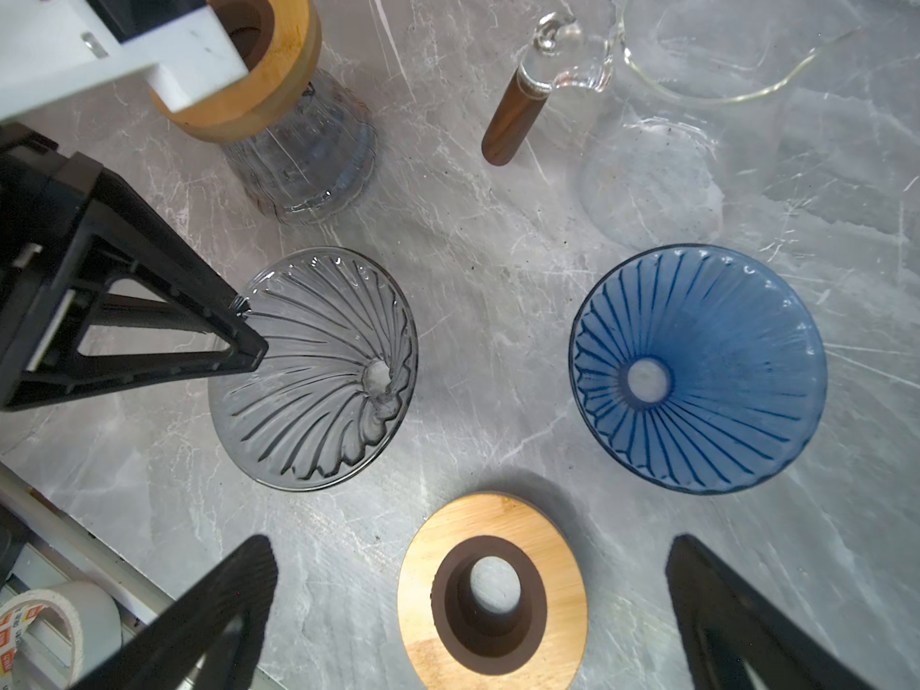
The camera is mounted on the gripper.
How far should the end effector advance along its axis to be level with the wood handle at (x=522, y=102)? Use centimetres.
Around 16.3 centimetres to go.
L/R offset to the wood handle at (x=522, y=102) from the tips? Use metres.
For the wood handle at (x=522, y=102): 0.026 metres right.
